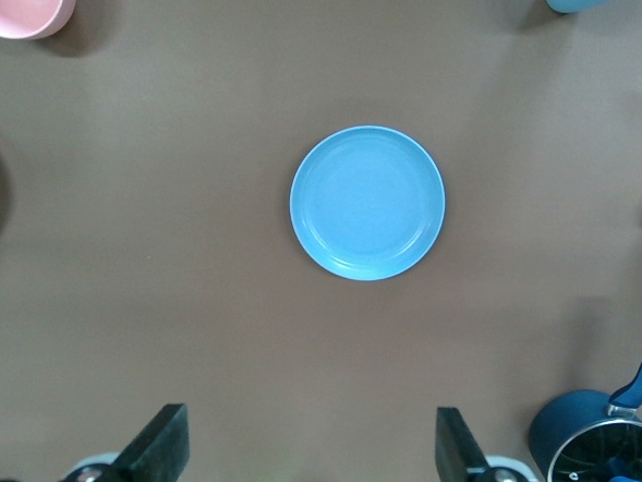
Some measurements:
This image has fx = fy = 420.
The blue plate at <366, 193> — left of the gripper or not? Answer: No.
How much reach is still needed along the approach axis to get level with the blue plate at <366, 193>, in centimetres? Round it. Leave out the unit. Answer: 41
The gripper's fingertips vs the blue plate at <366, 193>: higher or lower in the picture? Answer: Lower.
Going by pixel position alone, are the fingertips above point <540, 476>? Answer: Yes.
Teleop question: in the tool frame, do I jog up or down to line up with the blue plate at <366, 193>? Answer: up
